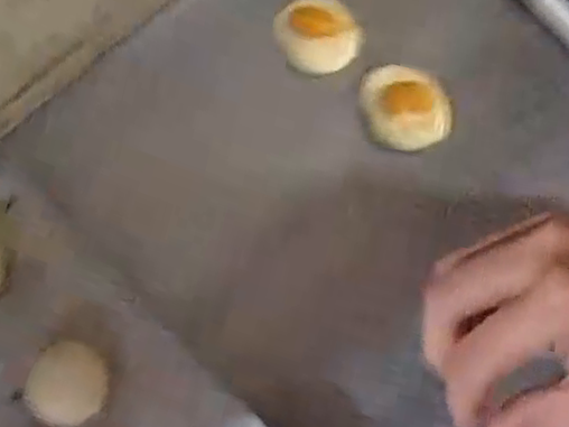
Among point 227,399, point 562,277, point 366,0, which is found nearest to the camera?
point 562,277

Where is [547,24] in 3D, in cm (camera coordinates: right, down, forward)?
(23.0, -16.6, 65.3)

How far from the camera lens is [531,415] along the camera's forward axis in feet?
0.989

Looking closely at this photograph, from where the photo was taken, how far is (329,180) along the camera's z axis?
645 millimetres

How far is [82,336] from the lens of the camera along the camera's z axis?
23.23 inches

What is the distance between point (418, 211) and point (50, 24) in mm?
341

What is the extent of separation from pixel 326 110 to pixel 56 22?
9.28 inches

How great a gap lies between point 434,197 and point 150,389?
26.9 centimetres

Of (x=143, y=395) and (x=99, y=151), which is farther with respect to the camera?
(x=99, y=151)

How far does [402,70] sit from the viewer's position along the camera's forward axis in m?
0.640

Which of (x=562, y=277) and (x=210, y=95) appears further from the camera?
(x=210, y=95)

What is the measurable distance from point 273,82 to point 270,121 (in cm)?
4.1

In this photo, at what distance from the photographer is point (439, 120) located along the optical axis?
62.8cm

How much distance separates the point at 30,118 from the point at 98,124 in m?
0.054

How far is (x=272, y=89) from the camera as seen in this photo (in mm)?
654

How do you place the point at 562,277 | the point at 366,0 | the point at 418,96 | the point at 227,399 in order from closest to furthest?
the point at 562,277, the point at 227,399, the point at 418,96, the point at 366,0

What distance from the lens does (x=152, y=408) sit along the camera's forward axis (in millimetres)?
558

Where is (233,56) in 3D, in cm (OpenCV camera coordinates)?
(-4.5, -13.8, 66.7)

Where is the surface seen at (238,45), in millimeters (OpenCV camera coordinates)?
(-41, -148, 669)

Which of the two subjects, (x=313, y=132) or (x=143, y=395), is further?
(x=313, y=132)

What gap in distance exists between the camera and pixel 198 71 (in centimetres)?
66.7

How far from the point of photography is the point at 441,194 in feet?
2.048

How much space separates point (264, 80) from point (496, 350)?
1.395 feet
